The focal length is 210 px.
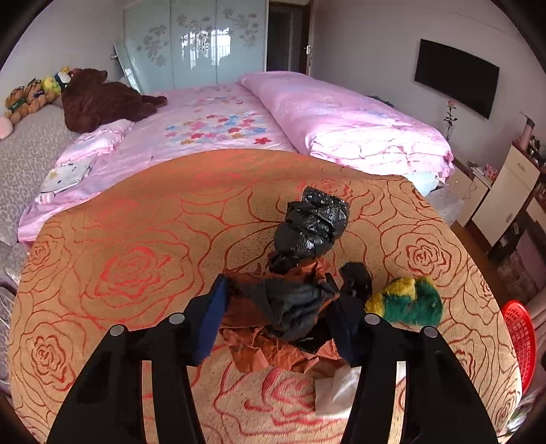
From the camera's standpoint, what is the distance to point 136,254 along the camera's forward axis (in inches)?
6.55

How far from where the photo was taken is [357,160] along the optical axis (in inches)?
22.04

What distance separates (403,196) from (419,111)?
7.083 ft

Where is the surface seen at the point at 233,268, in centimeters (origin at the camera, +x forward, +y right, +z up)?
(16.7, -3.2, -3.3)

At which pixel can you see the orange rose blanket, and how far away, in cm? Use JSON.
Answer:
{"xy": [137, 260], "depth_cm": 16.3}

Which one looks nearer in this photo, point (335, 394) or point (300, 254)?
point (335, 394)

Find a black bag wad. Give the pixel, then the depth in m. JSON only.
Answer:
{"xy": [312, 225], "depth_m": 0.150}

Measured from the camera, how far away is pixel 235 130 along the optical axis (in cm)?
72.2

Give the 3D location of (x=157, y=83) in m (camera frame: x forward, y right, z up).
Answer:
(2.292, -1.769, 2.209)

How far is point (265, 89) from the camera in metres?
0.91

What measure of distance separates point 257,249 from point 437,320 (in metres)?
0.16

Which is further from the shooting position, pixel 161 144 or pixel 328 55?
pixel 328 55

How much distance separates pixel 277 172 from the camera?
0.29m

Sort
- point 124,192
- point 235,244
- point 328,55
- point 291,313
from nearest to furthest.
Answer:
1. point 291,313
2. point 235,244
3. point 124,192
4. point 328,55

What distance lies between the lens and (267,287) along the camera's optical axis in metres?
0.10

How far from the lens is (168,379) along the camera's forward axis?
44 mm

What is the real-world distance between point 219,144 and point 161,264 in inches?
22.32

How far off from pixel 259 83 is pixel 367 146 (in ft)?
2.92

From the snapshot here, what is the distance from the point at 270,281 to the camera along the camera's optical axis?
0.10m

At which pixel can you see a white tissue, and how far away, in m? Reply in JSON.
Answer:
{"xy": [336, 389], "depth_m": 0.094}
